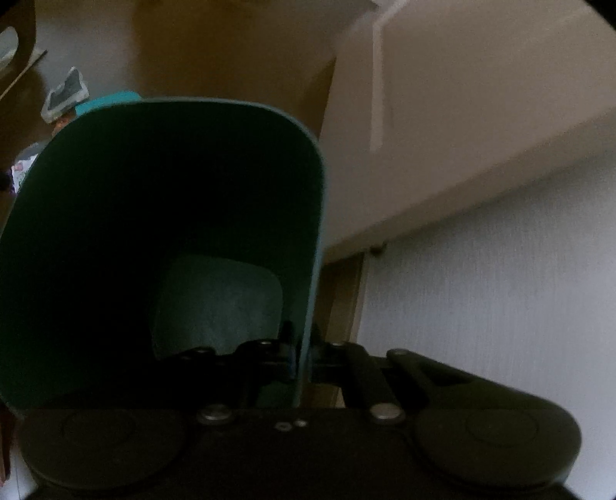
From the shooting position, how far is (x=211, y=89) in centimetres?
52.8

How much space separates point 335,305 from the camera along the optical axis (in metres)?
0.555

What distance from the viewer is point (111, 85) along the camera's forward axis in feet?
1.321

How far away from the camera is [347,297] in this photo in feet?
1.881

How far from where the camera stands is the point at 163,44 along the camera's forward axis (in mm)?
481
